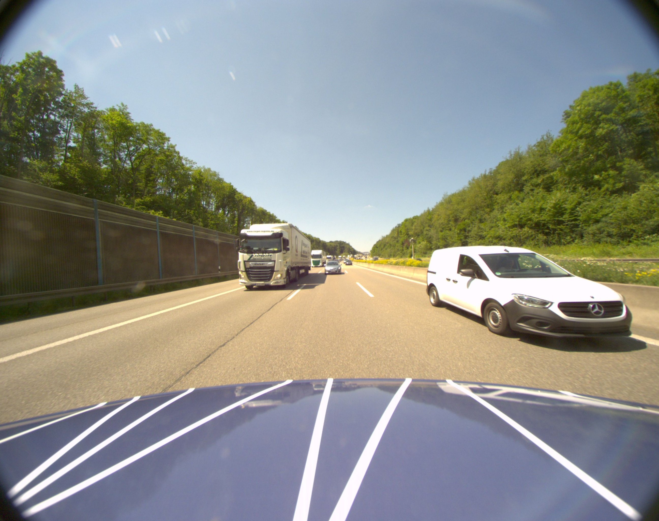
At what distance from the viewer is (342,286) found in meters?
14.0

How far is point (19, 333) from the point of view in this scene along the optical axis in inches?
242

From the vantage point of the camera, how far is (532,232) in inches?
1435

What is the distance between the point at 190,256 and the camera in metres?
18.9

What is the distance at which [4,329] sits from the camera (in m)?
6.60

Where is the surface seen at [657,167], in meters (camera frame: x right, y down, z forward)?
(43.26, -12.62, 30.64)

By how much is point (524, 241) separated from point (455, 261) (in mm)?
45695

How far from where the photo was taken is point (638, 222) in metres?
25.2

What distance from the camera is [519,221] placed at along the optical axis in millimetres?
41805

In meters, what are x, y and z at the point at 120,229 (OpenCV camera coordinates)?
(-11.66, -1.83, 12.81)

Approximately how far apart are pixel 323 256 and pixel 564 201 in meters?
42.4

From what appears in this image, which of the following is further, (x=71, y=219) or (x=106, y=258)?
(x=106, y=258)

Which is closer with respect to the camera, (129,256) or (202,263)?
(129,256)

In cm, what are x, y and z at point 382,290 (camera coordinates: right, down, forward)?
(270, 140, 1206)

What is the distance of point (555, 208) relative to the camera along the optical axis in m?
33.6

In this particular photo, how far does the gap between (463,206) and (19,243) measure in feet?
268

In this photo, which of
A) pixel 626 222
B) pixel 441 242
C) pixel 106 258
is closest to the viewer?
pixel 106 258

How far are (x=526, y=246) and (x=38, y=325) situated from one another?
51.6 meters

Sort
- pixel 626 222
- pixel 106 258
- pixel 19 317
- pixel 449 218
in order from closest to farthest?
pixel 19 317 < pixel 106 258 < pixel 626 222 < pixel 449 218

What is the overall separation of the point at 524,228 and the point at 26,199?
178 ft

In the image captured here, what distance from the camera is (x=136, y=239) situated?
45.4 ft

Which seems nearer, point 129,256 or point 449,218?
point 129,256

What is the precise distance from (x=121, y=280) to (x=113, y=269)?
2.52ft
